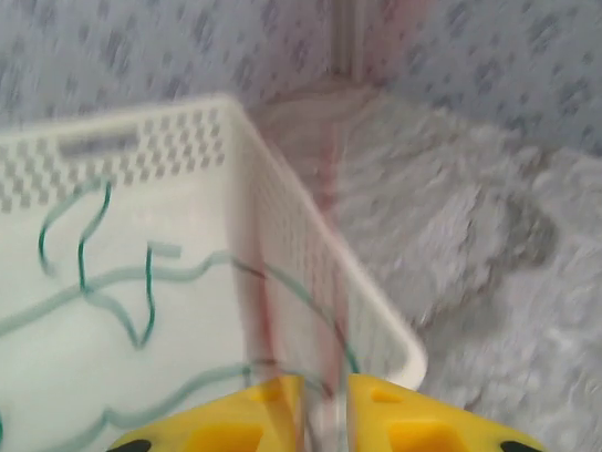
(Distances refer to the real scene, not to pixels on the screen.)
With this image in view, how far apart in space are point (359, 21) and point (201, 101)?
398 millimetres

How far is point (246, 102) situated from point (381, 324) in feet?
1.66

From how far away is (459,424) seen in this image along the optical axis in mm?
67

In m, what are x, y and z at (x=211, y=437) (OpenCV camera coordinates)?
(-0.015, 0.035, 0.072)

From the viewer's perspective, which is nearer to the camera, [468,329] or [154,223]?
[468,329]

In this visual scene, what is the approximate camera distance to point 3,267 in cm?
35.5

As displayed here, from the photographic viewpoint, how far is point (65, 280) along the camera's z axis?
340mm

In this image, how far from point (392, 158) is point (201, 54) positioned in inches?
11.03

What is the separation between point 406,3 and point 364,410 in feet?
2.23

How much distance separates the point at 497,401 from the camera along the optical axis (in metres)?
0.25

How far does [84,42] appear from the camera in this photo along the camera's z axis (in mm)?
456

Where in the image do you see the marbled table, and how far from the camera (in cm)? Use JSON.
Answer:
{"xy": [512, 247], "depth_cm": 35.8}

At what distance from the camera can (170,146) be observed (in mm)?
420

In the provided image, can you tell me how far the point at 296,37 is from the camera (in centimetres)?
66.4

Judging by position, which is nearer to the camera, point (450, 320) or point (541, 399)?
point (541, 399)

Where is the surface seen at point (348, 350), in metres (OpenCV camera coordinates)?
(0.028, 0.074, 0.255)

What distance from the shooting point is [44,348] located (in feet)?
0.96

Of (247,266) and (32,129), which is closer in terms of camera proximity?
(247,266)
